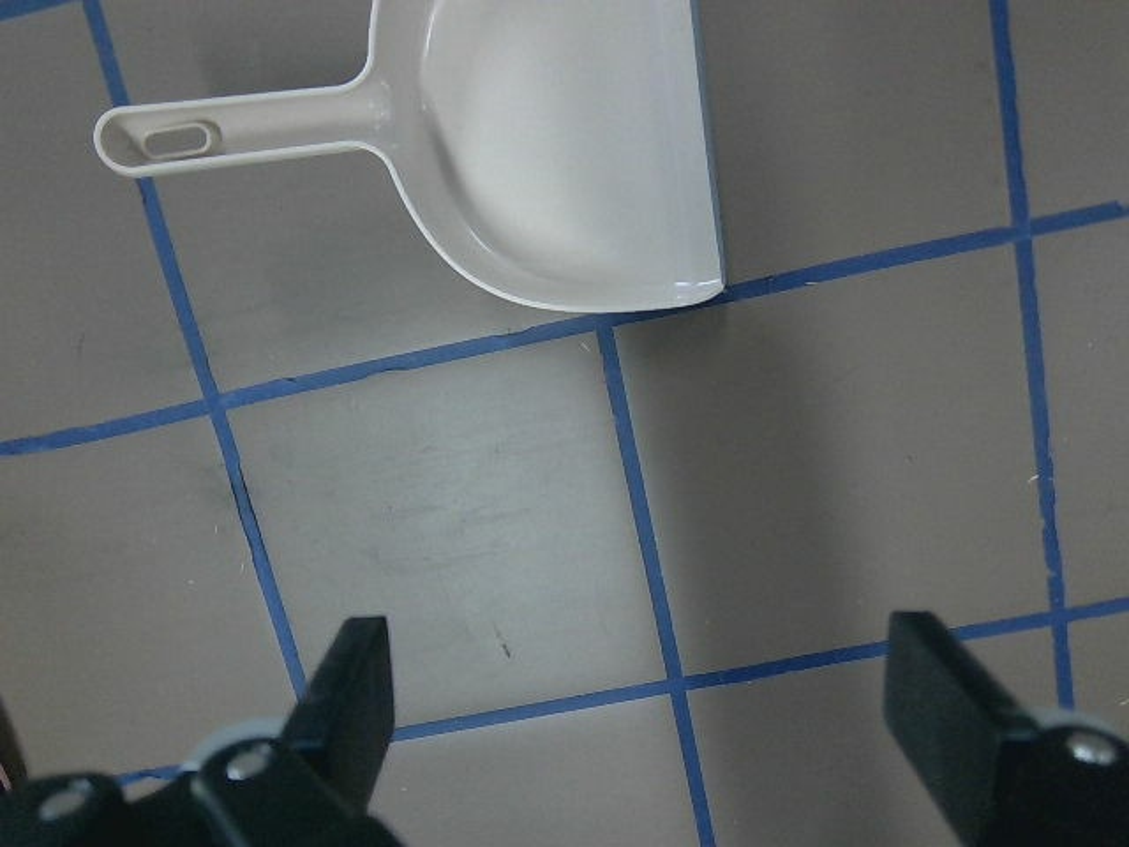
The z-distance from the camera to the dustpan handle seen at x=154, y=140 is 38.0 centimetres.
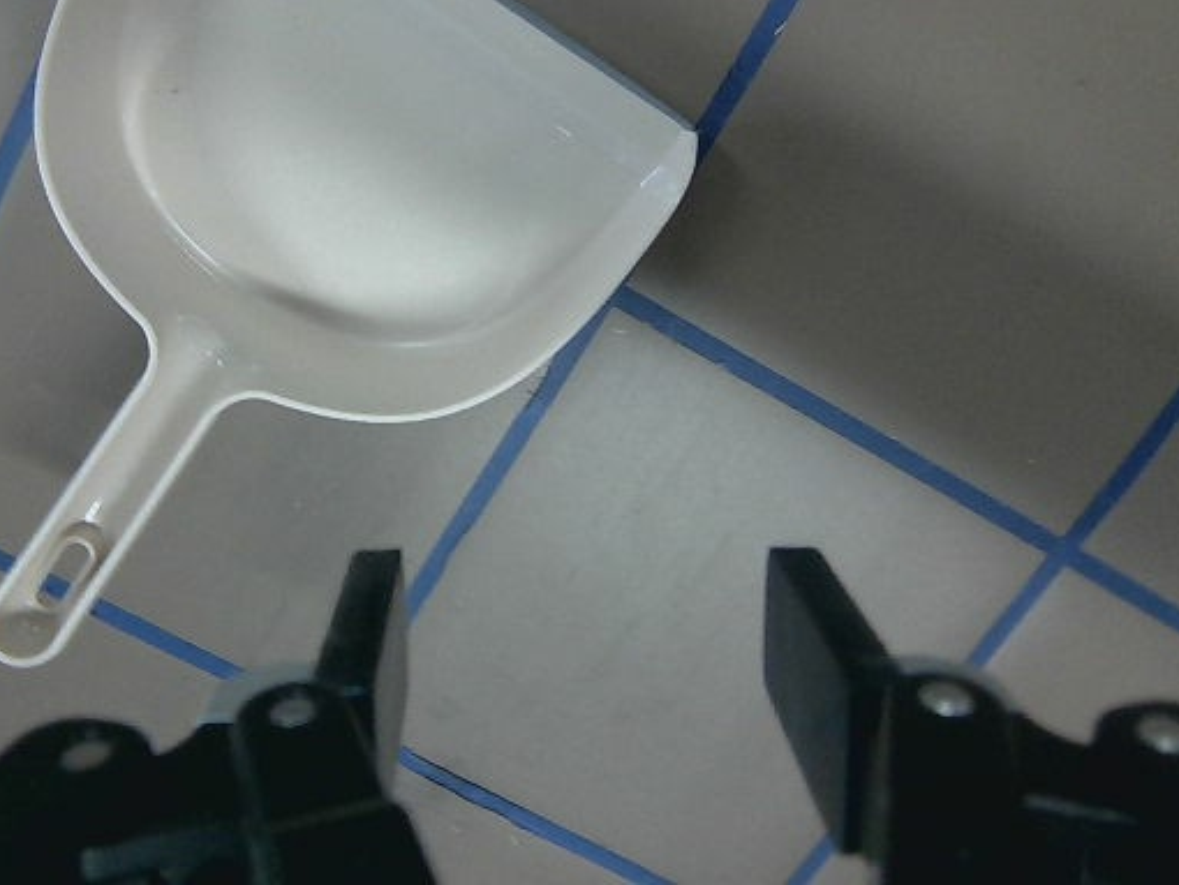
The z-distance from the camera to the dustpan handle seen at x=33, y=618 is 38.5 centimetres.
